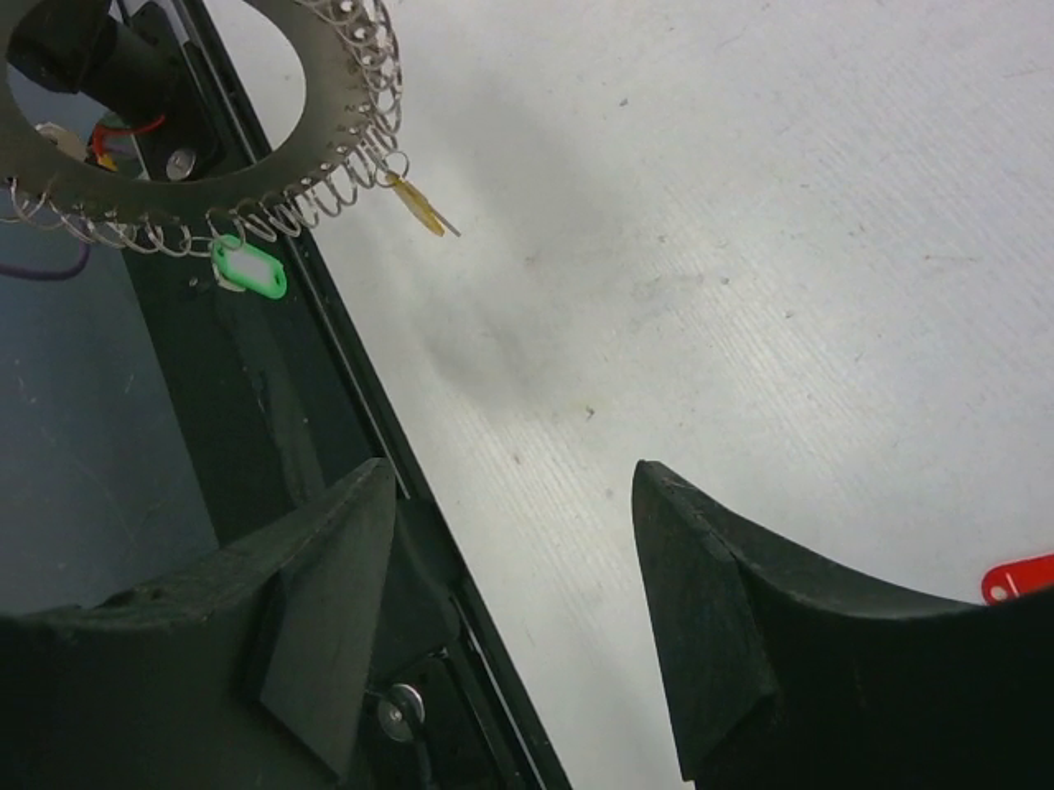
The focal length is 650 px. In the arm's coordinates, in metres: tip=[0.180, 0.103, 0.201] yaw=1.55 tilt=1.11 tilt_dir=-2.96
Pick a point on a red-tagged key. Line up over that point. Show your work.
Red-tagged key: at (1023, 576)
Going straight down, the gripper lands at: (658, 504)
Offset right in the image ≈ 0.155 m
Offset up in the image ≈ -0.032 m
Image right, in the arm's axes = (cos(yaw), sin(yaw)) = (cos(1.55), sin(1.55)) = (0.021, 1.000)
Image up, in the arm's axes = (-sin(yaw), cos(yaw)) = (-1.000, 0.021)
Move = offset right × image right + offset up × image up = 0.155 × (0.021, 1.000) + (-0.032) × (-1.000, 0.021) = (0.035, 0.154) m
Goal = tip + move = (0.180, 0.103) + (0.035, 0.154) = (0.215, 0.257) m
Distance to move = √(0.035² + 0.154²) = 0.158 m
Lined up before moving (within 0.02 m)? 0.158 ≥ 0.02, so no
